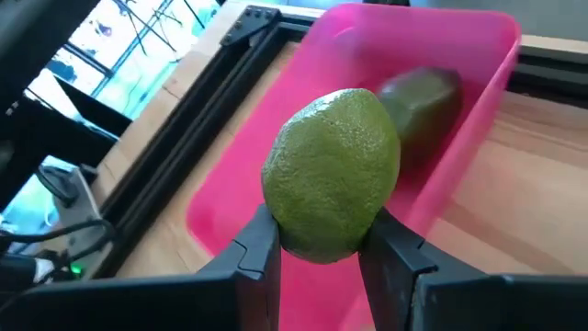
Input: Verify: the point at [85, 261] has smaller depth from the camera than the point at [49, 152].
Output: yes
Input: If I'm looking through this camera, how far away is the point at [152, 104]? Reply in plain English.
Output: The distance between the lens and the point at [152, 104] is 437 mm.
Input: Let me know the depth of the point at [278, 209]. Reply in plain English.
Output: The point at [278, 209] has a depth from the camera of 88 mm.
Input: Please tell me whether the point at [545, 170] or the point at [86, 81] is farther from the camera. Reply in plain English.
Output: Comparing the point at [86, 81] and the point at [545, 170], the more distant object is the point at [86, 81].
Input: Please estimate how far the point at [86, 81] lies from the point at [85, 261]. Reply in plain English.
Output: Measured point to point, the point at [86, 81] and the point at [85, 261] are 3386 mm apart.
